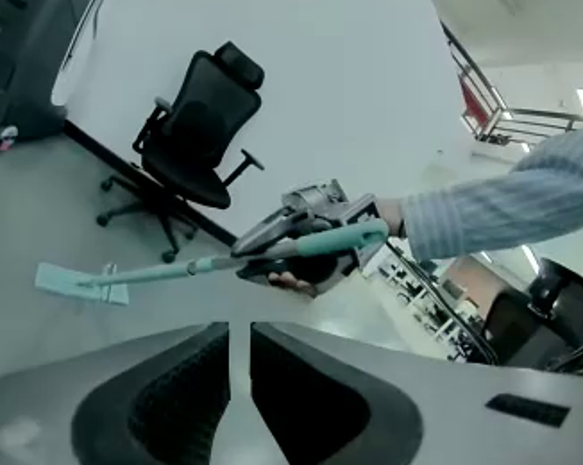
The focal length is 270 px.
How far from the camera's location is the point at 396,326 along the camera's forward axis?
420.2 cm

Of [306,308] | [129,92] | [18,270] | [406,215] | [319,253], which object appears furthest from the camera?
[306,308]

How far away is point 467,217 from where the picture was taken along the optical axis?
31.4 cm

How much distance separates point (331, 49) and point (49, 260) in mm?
1952

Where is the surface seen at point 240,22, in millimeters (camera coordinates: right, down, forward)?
(-264, -1285, 1337)

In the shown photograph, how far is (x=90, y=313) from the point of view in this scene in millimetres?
774

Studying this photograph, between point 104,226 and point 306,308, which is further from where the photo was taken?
point 306,308

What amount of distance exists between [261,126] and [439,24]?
1.61 m

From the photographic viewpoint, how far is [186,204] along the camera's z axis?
1.77 meters

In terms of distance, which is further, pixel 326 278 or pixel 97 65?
pixel 97 65

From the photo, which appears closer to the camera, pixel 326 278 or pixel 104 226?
pixel 326 278

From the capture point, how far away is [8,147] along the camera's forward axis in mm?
861

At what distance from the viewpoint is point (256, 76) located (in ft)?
4.88

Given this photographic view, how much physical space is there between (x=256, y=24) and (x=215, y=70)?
1.366 ft

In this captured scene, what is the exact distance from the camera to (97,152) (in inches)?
58.49

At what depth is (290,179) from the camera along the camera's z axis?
191.2 centimetres

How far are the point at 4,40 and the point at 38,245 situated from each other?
940 millimetres

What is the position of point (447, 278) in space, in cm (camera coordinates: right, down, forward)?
(400.9, 122.1, 676.9)

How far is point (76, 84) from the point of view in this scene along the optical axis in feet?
4.00

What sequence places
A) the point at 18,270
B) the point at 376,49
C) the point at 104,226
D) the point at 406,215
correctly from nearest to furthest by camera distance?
the point at 406,215
the point at 18,270
the point at 104,226
the point at 376,49

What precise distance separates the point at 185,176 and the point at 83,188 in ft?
2.05

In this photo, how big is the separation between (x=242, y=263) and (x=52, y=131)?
1.79 metres

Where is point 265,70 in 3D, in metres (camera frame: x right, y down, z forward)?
(-0.133, -1.022, 1.522)
